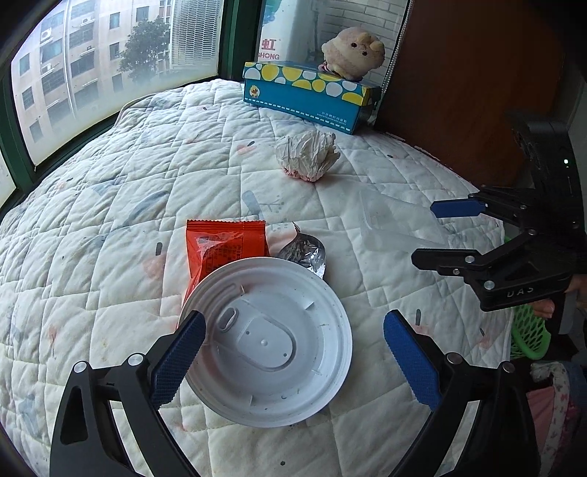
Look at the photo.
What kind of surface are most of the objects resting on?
They are resting on a white quilted fabric cover, like a bedspread.
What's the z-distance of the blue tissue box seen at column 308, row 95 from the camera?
In camera coordinates, the blue tissue box seen at column 308, row 95 has a depth of 301 millimetres.
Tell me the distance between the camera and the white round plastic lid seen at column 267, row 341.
From where the picture was taken, the white round plastic lid seen at column 267, row 341 is about 121 millimetres away.
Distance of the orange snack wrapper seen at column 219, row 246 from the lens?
Measured from the camera, the orange snack wrapper seen at column 219, row 246 is 147 millimetres away.
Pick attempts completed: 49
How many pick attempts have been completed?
49 pick attempts have been completed.
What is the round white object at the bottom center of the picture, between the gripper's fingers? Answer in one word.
Lid
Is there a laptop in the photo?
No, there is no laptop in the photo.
